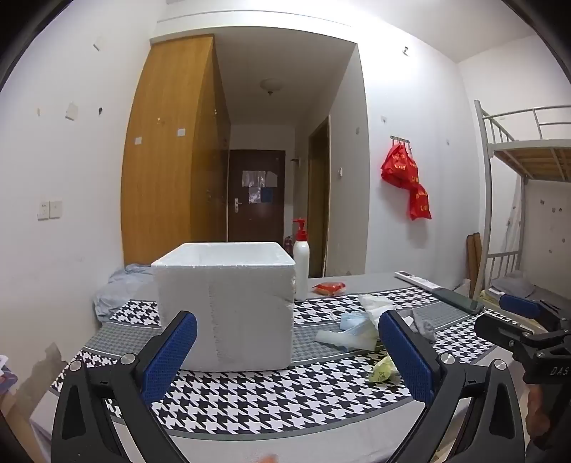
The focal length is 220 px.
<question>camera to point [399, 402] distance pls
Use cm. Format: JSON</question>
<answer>{"answer_cm": 20}</answer>
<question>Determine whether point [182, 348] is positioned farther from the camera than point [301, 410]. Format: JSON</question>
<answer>{"answer": false}</answer>
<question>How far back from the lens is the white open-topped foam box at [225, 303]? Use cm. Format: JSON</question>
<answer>{"answer_cm": 25}</answer>
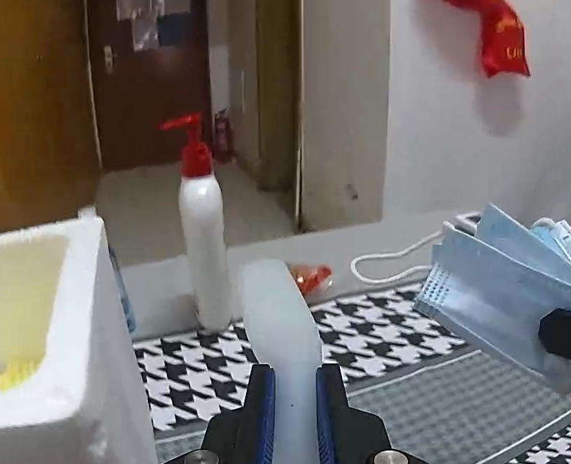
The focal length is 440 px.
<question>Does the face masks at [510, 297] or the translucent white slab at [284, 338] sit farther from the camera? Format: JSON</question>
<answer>{"answer": "face masks"}</answer>
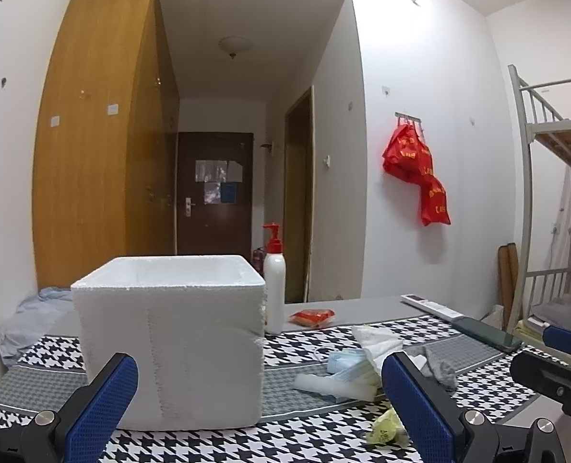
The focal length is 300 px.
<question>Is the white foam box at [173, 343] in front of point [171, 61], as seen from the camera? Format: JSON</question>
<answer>{"answer": true}</answer>
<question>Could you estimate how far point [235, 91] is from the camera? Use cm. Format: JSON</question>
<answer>{"answer_cm": 363}</answer>
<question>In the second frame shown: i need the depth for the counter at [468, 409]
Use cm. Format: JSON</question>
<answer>{"answer_cm": 30}</answer>
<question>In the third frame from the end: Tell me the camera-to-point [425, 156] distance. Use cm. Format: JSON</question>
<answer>{"answer_cm": 152}</answer>
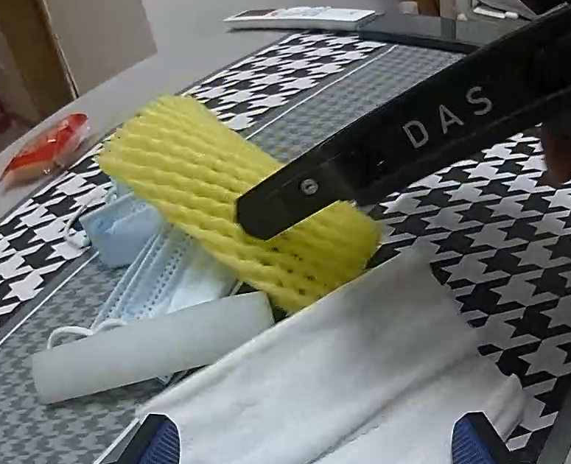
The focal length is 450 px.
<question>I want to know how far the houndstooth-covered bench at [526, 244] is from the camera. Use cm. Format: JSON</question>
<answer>{"answer_cm": 19}</answer>
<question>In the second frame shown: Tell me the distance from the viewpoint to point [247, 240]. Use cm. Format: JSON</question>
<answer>{"answer_cm": 231}</answer>
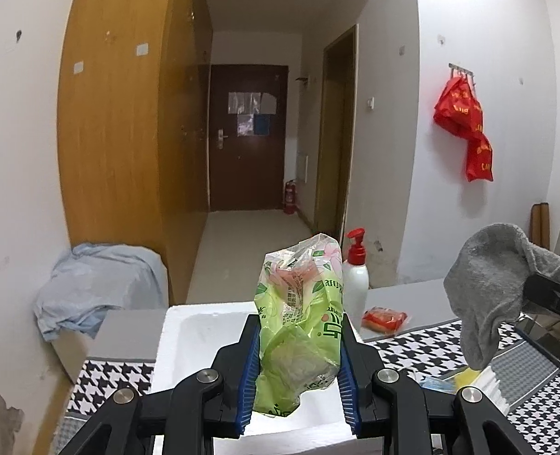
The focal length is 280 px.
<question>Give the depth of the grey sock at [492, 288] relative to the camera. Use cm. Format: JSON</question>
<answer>{"answer_cm": 15}</answer>
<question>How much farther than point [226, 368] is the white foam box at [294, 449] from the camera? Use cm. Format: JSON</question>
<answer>{"answer_cm": 5}</answer>
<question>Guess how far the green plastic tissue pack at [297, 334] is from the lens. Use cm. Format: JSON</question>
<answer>{"answer_cm": 9}</answer>
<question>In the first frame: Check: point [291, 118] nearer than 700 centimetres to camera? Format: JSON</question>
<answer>{"answer": true}</answer>
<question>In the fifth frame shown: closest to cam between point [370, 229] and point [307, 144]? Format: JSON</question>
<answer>{"answer": "point [370, 229]"}</answer>
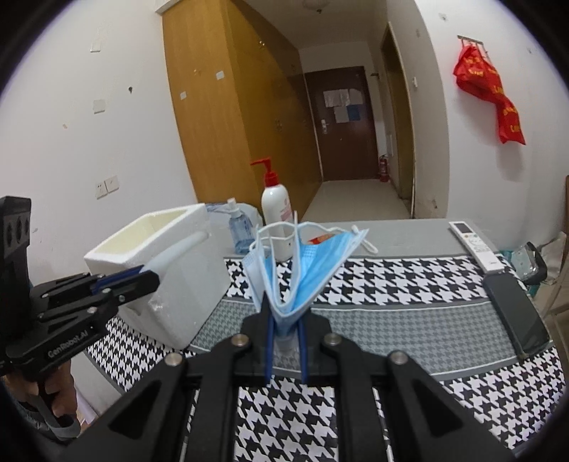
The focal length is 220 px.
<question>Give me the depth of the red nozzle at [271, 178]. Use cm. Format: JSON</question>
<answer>{"answer_cm": 38}</answer>
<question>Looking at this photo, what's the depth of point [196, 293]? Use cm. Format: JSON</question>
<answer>{"answer_cm": 30}</answer>
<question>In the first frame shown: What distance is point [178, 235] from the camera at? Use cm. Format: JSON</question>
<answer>{"answer_cm": 142}</answer>
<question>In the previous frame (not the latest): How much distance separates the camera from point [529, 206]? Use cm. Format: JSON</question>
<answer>{"answer_cm": 159}</answer>
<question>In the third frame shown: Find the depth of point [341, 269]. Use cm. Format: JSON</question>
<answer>{"answer_cm": 186}</answer>
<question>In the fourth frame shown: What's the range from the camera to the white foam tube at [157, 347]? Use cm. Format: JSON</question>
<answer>{"answer_cm": 16}</answer>
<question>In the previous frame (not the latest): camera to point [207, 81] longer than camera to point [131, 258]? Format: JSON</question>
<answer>{"answer": true}</answer>
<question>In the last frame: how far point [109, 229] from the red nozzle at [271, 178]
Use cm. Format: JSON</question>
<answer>{"answer_cm": 117}</answer>
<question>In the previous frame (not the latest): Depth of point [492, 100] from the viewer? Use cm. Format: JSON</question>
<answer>{"answer_cm": 127}</answer>
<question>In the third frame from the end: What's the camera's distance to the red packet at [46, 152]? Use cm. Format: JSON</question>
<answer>{"answer_cm": 33}</answer>
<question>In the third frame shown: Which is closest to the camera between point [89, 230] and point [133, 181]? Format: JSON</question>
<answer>{"answer": "point [89, 230]"}</answer>
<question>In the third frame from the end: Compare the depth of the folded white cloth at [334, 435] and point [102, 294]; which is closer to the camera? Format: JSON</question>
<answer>{"answer": "folded white cloth at [334, 435]"}</answer>
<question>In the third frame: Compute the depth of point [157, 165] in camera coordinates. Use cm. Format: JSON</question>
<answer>{"answer_cm": 235}</answer>
